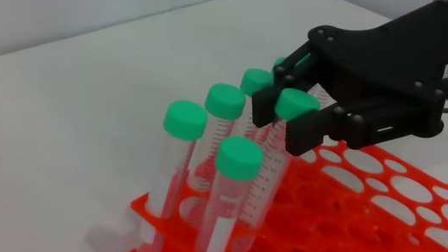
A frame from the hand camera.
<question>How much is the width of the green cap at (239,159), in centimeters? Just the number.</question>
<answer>1.9</answer>
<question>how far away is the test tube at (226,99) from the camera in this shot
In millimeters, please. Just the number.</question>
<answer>276</answer>
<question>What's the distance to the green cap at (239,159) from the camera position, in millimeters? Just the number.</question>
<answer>227</answer>
